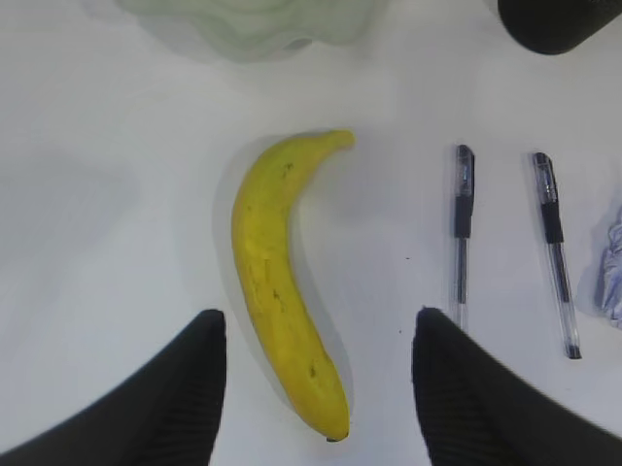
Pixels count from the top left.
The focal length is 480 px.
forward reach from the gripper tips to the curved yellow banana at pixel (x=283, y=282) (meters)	0.146
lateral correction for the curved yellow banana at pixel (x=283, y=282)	left
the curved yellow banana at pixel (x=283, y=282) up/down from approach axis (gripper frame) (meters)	down: 0.063
